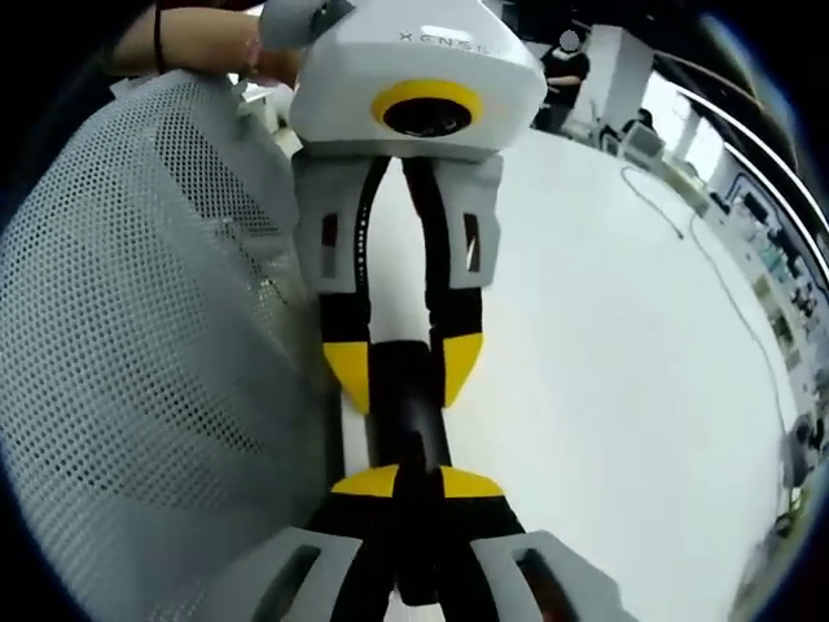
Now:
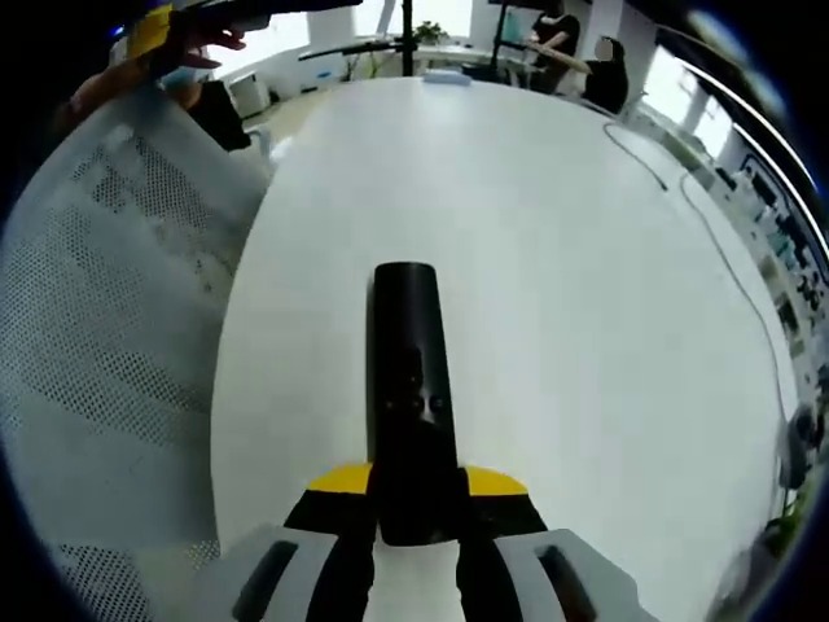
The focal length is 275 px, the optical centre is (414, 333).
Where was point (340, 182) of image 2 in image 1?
hidden
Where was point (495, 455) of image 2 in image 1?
[607, 487]
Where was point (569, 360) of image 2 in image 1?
[642, 409]
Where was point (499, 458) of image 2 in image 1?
[610, 488]
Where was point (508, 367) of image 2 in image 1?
[609, 419]
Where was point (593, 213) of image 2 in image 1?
[639, 275]
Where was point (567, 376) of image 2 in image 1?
[643, 421]
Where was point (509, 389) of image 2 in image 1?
[612, 436]
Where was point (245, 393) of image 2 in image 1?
hidden
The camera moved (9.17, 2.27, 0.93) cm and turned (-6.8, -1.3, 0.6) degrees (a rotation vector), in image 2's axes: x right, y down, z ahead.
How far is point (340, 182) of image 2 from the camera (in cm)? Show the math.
In image 1: hidden, so can't triangulate
Depth ≈ 22.2 cm
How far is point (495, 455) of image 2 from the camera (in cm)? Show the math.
In image 1: (607, 487)
Lens distortion: too large to triangulate
Depth ≈ 12.7 cm
